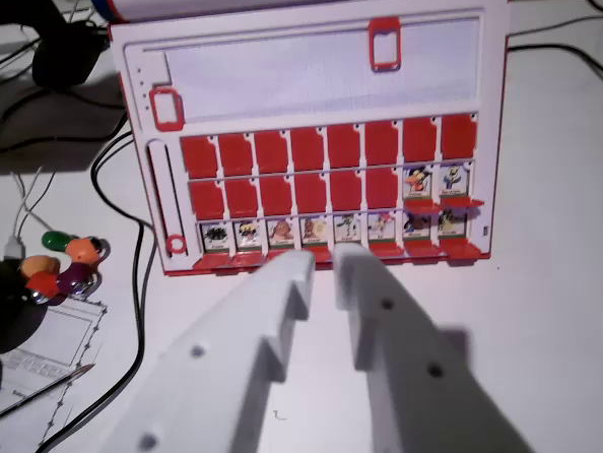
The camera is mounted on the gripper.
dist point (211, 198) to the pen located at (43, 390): 224 mm
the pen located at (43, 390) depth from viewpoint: 307 mm
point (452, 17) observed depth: 266 mm
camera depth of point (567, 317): 306 mm
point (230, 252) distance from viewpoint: 332 mm
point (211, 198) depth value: 313 mm
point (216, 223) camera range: 324 mm
